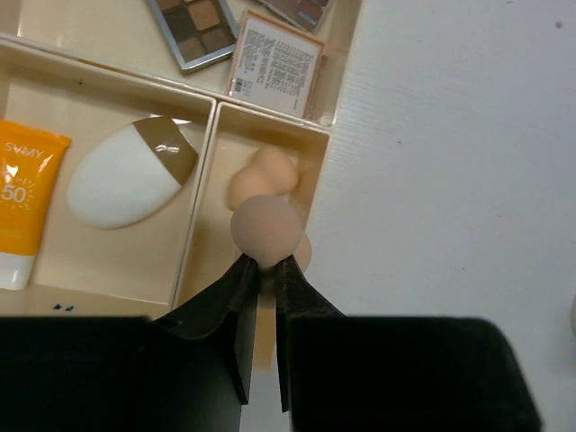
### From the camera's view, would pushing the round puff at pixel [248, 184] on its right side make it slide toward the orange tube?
Yes.

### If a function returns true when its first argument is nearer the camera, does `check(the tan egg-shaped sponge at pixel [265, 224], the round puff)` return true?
Yes.

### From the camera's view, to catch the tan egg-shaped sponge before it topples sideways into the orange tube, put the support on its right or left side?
Left.

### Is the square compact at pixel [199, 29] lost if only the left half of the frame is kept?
No.

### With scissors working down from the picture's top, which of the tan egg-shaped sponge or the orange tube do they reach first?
The orange tube.

